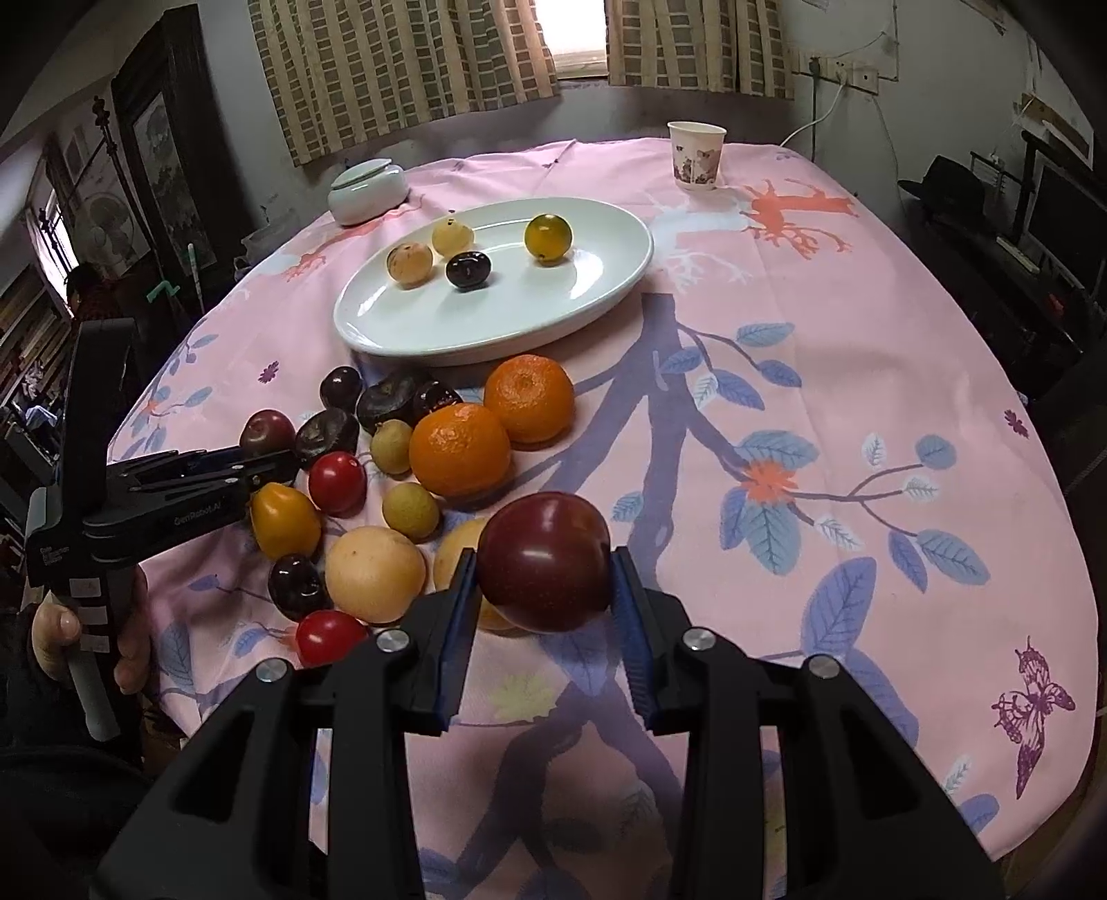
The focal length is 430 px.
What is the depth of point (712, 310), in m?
0.261
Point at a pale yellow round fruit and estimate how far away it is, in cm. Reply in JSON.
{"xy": [374, 573], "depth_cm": 15.3}
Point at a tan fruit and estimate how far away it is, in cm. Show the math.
Position in the image: (389, 445)
Edges: (388, 474), (392, 419)
Span in pixels = √((392 − 388)² + (474 − 419)²) = 55 px
Real span ≈ 2.8 cm
Depth = focal length × real span / span in pixels = 430 × 2.8 / 55 = 21.9 cm
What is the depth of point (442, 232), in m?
0.342
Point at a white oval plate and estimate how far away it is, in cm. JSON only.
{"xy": [528, 304], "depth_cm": 29.4}
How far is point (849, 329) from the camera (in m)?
0.224
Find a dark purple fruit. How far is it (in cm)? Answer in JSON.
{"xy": [332, 429], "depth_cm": 22.5}
